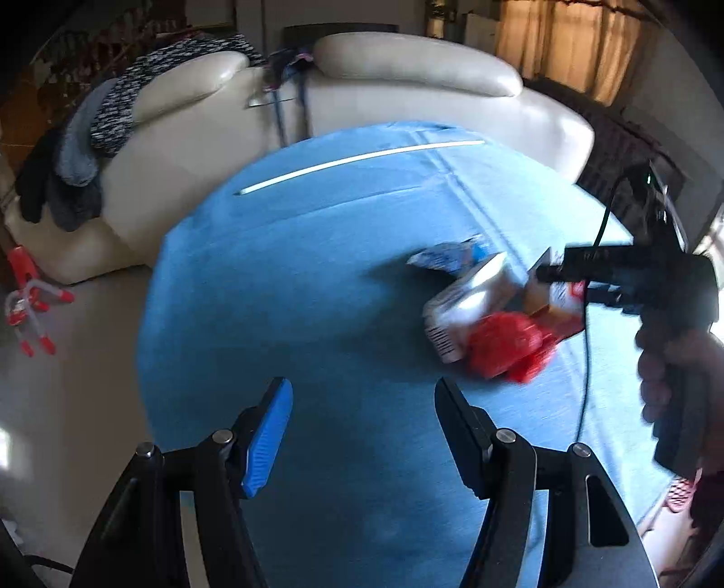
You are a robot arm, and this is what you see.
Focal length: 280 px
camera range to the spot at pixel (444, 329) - 8.3 inches
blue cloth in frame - Y
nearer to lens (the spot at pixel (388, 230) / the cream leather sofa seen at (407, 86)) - the spot at pixel (388, 230)
